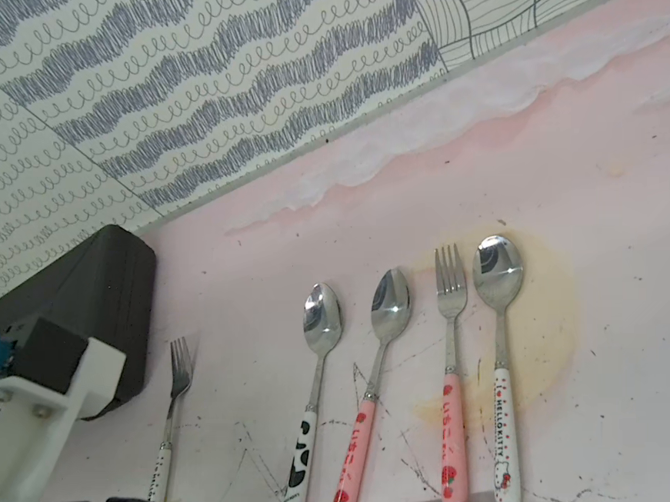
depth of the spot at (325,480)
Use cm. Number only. 36.2
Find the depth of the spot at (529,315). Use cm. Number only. 33.5
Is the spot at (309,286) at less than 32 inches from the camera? yes
